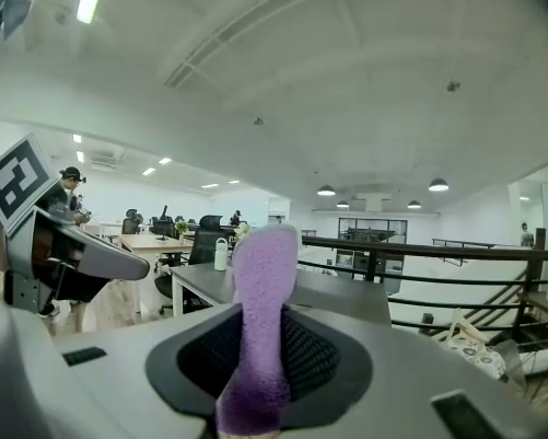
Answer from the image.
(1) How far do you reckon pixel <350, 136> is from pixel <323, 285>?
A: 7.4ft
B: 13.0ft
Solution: B: 13.0ft
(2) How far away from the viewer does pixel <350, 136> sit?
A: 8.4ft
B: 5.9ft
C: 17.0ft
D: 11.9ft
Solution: D: 11.9ft
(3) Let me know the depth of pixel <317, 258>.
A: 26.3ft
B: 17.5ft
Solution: A: 26.3ft
